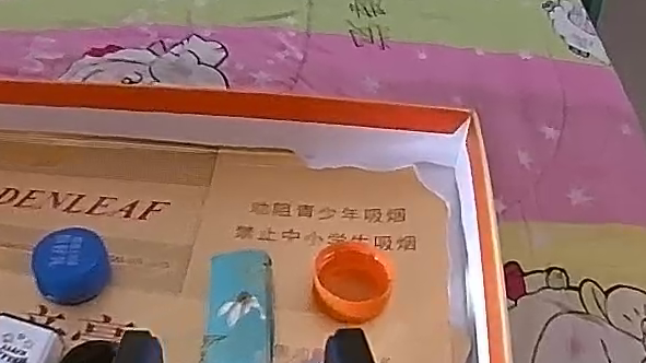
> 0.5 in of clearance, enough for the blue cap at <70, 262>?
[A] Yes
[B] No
B
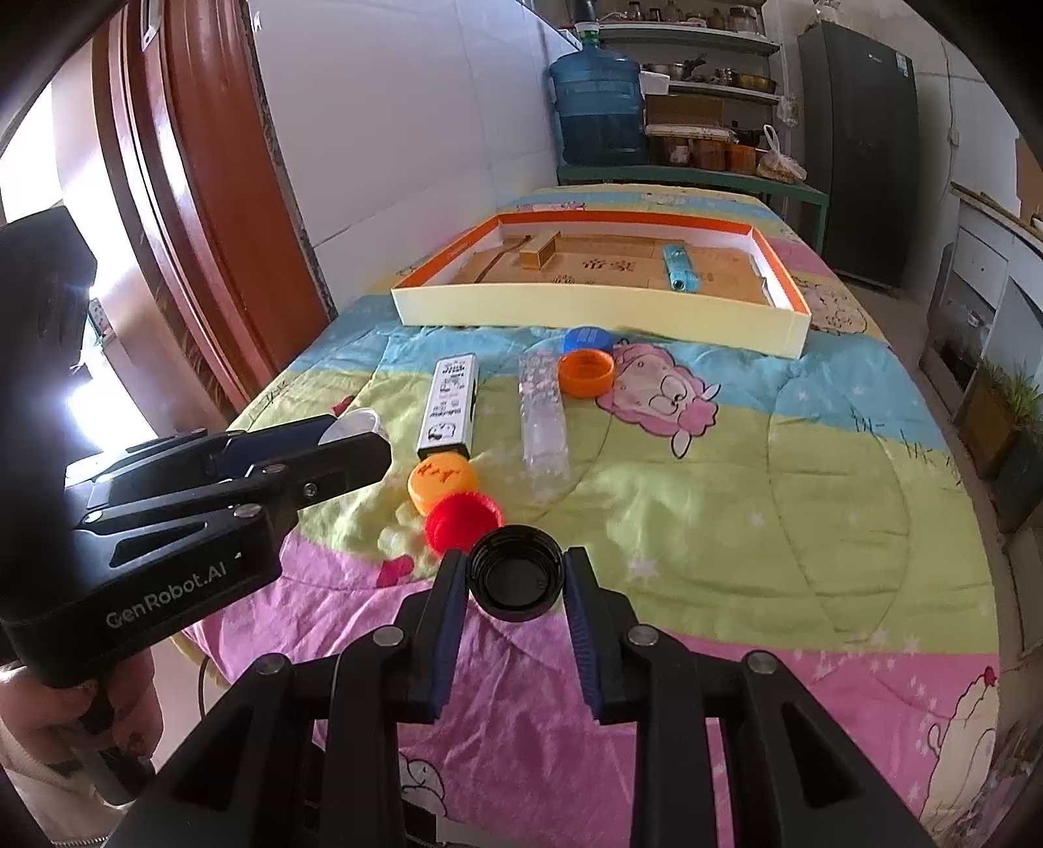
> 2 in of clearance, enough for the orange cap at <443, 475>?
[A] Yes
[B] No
A
